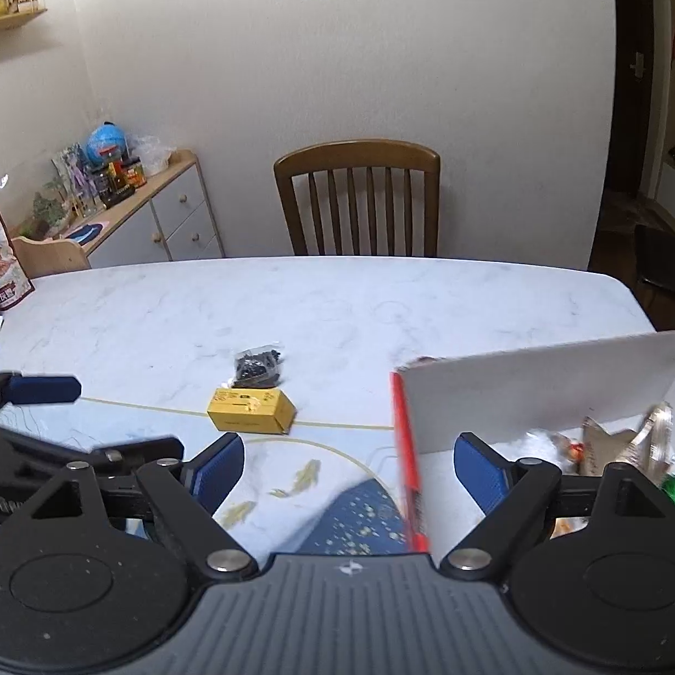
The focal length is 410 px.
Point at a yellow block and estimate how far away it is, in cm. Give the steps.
Pixel: (236, 409)
Opposite edges: (207, 411), (295, 411)
Size in pixels = 295 - 207 = 88 px
True size ~ 8.5 cm
Depth = focal length * true size / size in pixels = 410 * 8.5 / 88 = 39.6 cm
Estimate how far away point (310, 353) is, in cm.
45.9
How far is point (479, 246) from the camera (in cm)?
126.0
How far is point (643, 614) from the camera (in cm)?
3.6
